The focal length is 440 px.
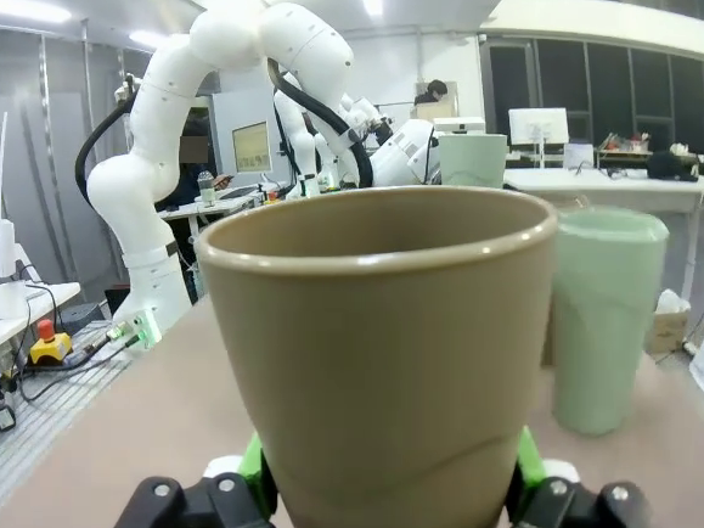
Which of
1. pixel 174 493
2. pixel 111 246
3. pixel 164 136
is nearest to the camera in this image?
pixel 174 493

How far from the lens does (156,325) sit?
820 mm

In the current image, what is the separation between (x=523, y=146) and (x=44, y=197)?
5068mm

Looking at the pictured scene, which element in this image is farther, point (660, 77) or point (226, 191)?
point (660, 77)

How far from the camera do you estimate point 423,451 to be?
67 mm

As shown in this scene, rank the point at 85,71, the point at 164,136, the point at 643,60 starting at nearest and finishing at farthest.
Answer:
the point at 164,136, the point at 85,71, the point at 643,60

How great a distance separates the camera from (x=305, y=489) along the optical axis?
0.08 meters

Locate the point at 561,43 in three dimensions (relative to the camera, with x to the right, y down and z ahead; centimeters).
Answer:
(297.7, -323.1, 523.4)

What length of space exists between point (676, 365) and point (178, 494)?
2.35 meters

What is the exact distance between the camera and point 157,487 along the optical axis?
0.272 feet

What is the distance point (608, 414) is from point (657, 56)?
23.237 feet

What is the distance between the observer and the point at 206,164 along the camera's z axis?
2855 mm

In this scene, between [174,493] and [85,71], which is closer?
[174,493]

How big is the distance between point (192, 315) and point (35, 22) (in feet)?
13.20

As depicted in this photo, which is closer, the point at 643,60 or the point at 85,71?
the point at 85,71

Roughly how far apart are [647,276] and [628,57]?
6862 millimetres

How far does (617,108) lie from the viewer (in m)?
5.37

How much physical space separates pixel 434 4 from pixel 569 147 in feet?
7.59

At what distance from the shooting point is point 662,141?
532.6cm

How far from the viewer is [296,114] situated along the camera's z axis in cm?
228.0

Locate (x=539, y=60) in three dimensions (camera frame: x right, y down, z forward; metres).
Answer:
(2.670, -2.980, 5.431)

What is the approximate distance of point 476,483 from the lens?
0.245 ft

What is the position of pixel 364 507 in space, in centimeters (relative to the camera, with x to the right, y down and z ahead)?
(0.2, 4.6, 7.3)
